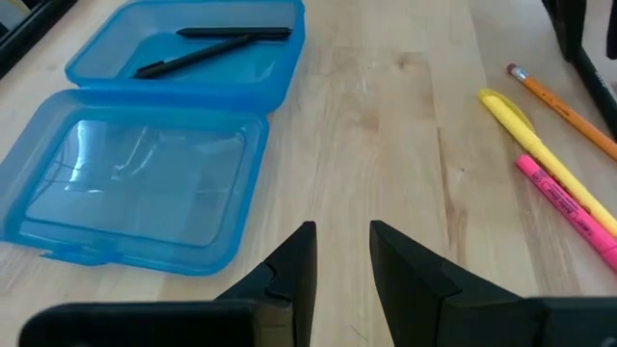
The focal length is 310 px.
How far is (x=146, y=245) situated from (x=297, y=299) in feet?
0.642

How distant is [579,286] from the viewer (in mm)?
174

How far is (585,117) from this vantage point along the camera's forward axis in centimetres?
23.4

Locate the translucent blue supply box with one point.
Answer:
(145,183)

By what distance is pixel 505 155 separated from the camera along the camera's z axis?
0.739ft

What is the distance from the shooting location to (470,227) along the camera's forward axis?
0.200m

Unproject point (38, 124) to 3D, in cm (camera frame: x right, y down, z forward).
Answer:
(-25.1, -4.8, 28.4)

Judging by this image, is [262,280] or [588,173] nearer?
[262,280]

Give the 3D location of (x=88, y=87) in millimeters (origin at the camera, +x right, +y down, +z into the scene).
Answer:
(-198, -80, 274)

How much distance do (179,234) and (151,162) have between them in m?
0.078

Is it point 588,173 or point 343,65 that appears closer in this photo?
point 588,173

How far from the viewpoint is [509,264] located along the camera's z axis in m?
0.185

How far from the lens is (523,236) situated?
0.193 metres

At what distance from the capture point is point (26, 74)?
35.7 centimetres

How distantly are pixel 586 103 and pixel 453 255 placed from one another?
0.173 m

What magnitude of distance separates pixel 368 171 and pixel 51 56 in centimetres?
40.6

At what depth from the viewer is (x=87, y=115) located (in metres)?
0.291

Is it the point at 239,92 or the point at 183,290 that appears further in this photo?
the point at 239,92
